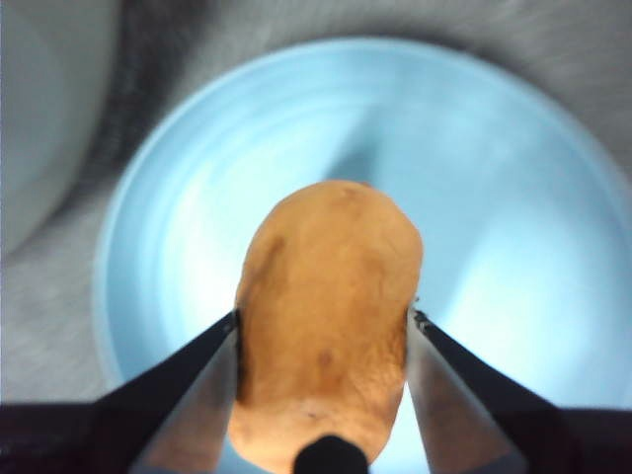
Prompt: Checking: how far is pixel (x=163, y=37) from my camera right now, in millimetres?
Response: ~181 millimetres

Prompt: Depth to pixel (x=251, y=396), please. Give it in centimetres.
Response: ~10.9 centimetres

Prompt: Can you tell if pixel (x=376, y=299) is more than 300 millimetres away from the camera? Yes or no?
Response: no

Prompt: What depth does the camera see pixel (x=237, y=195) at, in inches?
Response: ~7.1 inches

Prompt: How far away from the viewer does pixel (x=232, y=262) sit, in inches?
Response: ~7.4 inches

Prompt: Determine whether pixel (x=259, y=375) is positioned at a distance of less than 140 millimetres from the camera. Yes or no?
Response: yes

